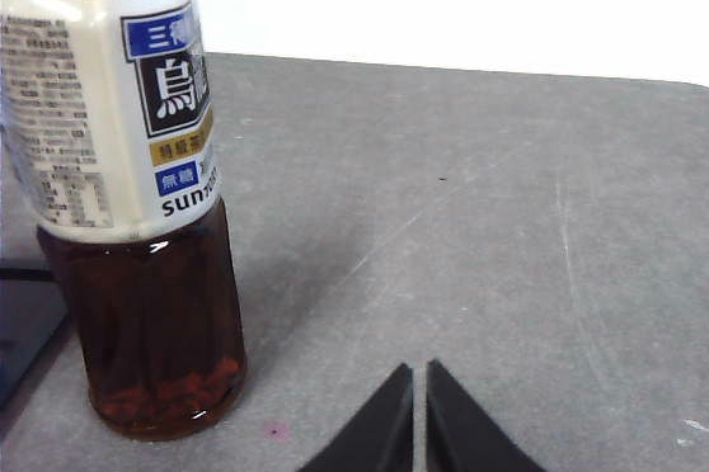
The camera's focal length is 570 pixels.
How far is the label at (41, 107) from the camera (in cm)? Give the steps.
Real span ≈ 6.0 cm
Edges: (21, 18), (69, 225)
Span in pixels = sqrt((69 - 21)^2 + (225 - 18)^2) = 212 px
Depth = focal length * real span / span in pixels = 570 * 6.0 / 212 = 16.1 cm
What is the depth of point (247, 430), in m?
0.243
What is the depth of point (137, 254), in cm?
18.7
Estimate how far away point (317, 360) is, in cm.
27.9
